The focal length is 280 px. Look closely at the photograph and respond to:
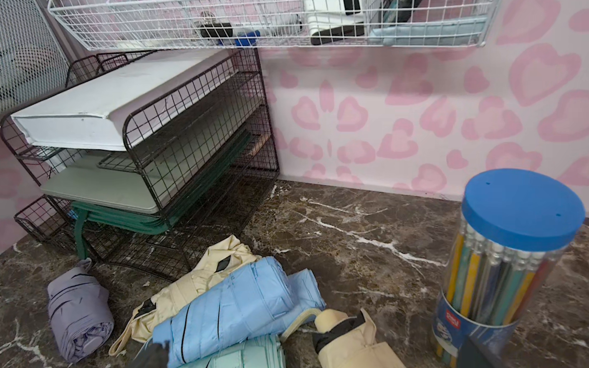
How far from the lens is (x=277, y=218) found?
523mm

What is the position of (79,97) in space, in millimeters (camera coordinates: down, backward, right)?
(-106, -380, -283)

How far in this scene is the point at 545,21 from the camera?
1.177 feet

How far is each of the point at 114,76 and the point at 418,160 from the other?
527mm

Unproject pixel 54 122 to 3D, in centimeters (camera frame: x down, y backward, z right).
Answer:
(-6.9, -34.9, -29.2)

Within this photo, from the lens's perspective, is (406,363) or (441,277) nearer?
(406,363)

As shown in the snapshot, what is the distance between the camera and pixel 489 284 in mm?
208

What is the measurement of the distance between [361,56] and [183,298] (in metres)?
0.428

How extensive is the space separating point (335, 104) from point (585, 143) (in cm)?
37.8

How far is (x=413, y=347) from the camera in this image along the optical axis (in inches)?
12.49

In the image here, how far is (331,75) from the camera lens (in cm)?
49.8

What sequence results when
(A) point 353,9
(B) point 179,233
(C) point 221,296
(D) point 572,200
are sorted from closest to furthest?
(D) point 572,200, (A) point 353,9, (C) point 221,296, (B) point 179,233

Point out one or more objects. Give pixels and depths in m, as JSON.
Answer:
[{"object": "lilac umbrella", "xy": [79, 321], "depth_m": 0.366}, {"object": "blue lid", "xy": [523, 210], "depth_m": 0.186}]

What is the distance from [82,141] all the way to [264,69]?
1.039 feet

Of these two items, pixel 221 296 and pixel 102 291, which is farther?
pixel 102 291

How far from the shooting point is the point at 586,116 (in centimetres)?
39.1

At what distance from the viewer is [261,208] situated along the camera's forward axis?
550 millimetres

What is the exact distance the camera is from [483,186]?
0.210 metres
